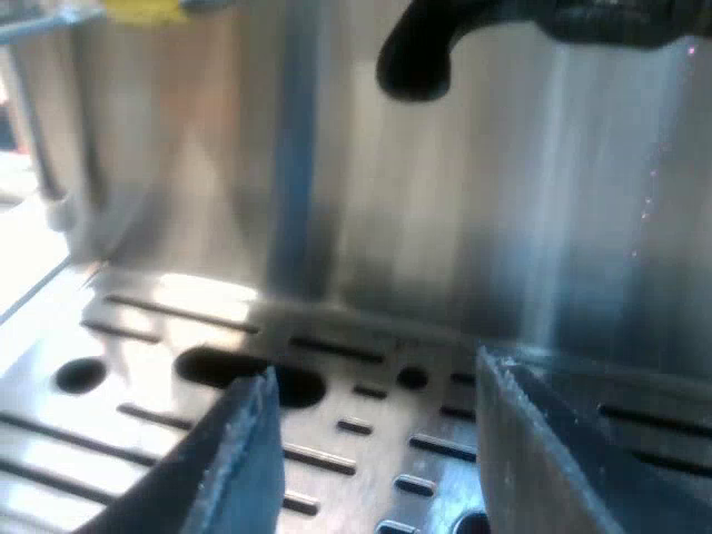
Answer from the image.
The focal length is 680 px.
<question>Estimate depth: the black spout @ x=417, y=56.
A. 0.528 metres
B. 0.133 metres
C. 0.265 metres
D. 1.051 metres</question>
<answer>B.</answer>
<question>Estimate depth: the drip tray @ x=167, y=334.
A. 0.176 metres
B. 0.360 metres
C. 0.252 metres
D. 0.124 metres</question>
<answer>C.</answer>
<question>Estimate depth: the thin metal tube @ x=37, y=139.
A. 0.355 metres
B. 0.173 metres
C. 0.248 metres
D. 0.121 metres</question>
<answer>C.</answer>
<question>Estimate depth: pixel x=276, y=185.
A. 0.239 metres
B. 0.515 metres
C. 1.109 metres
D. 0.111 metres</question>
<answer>A.</answer>
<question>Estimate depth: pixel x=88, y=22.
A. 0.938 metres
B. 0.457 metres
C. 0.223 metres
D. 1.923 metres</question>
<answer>C.</answer>
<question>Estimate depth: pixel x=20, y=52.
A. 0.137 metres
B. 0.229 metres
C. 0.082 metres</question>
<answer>B.</answer>
